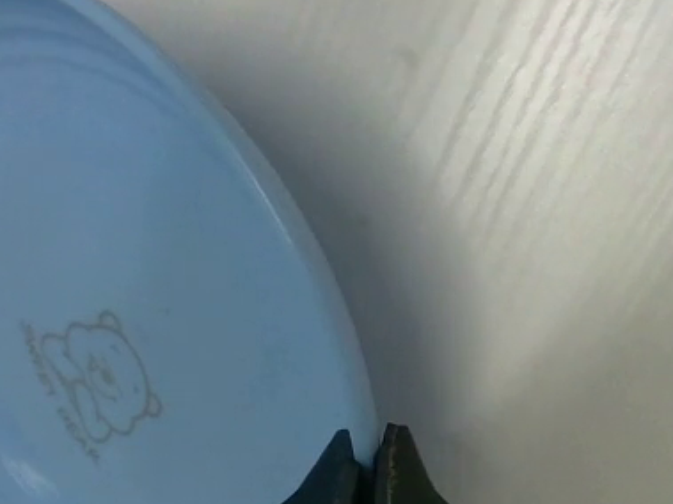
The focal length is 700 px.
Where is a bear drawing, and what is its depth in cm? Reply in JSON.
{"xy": [100, 371], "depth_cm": 19.0}
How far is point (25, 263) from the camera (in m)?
0.19
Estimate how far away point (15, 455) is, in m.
0.22
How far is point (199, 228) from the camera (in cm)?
15.7
